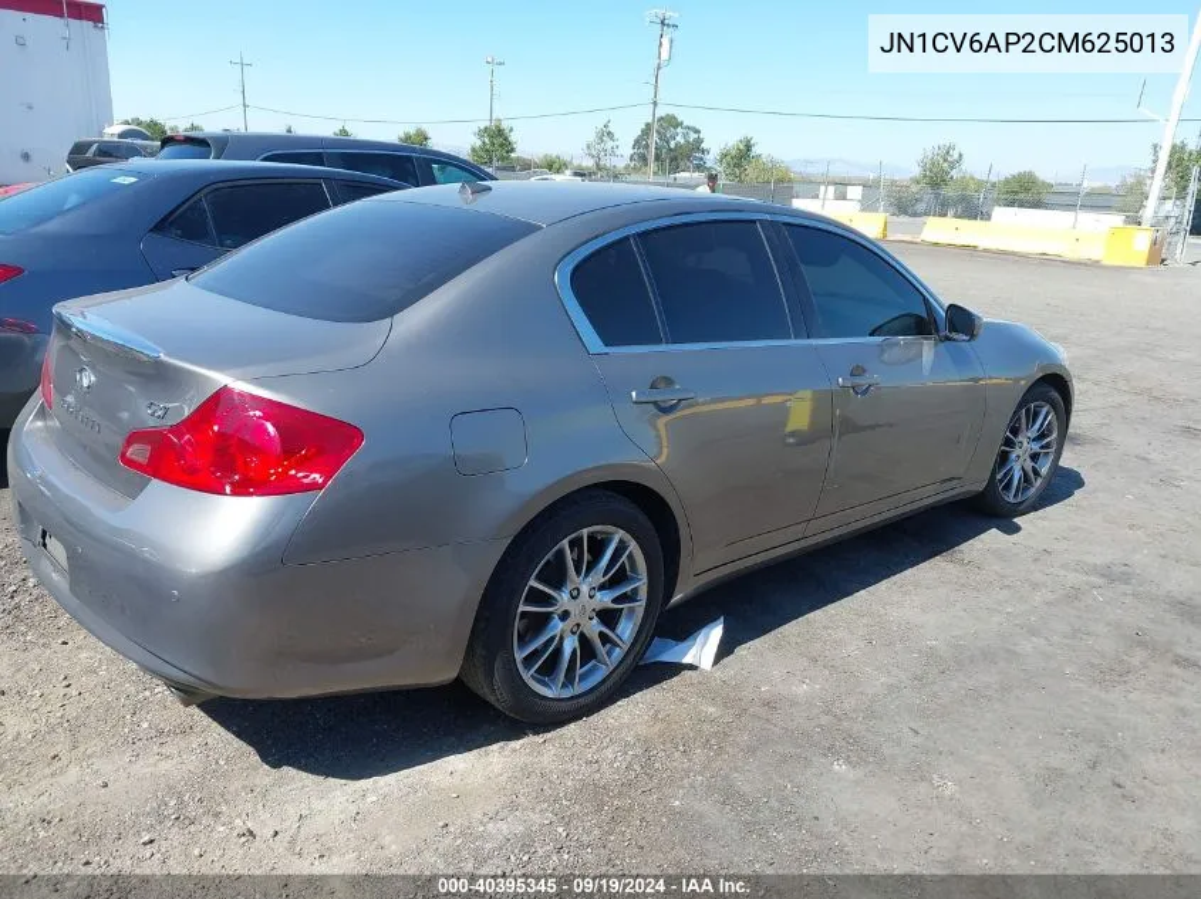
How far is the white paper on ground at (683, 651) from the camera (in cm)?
352.9
